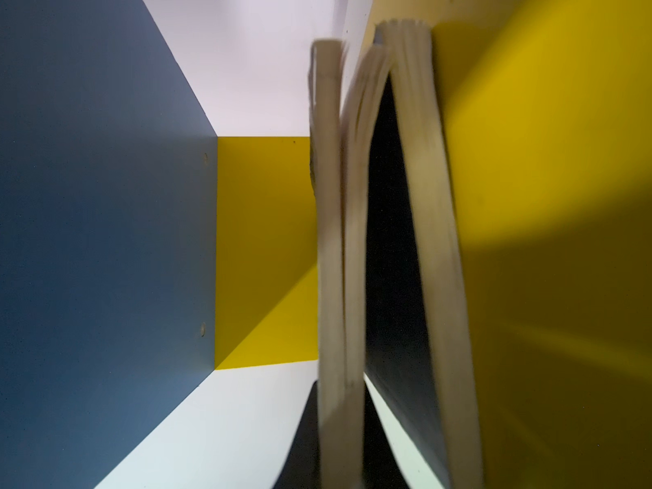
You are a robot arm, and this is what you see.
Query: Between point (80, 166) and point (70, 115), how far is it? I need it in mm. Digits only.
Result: 16
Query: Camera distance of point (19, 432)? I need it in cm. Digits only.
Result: 8.1
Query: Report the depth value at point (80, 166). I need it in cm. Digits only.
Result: 10.3
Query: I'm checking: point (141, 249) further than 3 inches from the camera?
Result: yes
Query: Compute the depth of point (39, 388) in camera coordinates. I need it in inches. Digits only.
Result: 3.4
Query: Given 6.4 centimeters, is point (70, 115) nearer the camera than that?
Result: no
